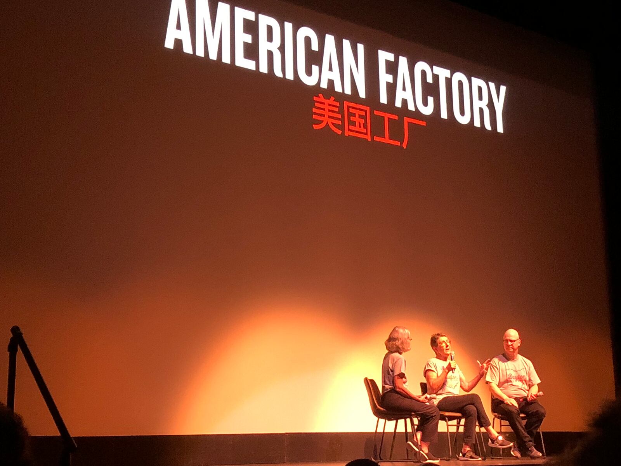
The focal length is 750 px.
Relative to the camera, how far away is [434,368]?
18.6ft

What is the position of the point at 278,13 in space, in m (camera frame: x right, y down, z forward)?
(-0.25, -1.72, 5.87)

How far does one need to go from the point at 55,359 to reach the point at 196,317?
988 mm

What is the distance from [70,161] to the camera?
4.83m

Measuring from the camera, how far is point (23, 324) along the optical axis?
454 cm

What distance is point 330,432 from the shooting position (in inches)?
223

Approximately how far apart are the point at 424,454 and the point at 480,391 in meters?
1.46

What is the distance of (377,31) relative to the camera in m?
6.45

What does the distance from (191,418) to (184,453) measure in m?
0.23

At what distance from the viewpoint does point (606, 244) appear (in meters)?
7.77

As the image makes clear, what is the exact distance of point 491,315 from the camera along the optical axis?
263 inches

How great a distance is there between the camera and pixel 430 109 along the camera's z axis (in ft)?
21.7

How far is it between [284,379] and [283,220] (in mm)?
1185

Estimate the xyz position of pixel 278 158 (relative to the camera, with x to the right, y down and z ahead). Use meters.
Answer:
(-0.24, -0.57, 5.73)

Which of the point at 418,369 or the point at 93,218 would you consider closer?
the point at 93,218

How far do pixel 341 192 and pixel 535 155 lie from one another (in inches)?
95.0

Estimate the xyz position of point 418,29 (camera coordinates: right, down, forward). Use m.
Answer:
(0.98, -1.84, 6.78)

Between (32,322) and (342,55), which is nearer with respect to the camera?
(32,322)

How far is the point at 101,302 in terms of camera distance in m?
4.85

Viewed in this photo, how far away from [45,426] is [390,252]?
117 inches

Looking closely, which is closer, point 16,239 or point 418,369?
point 16,239
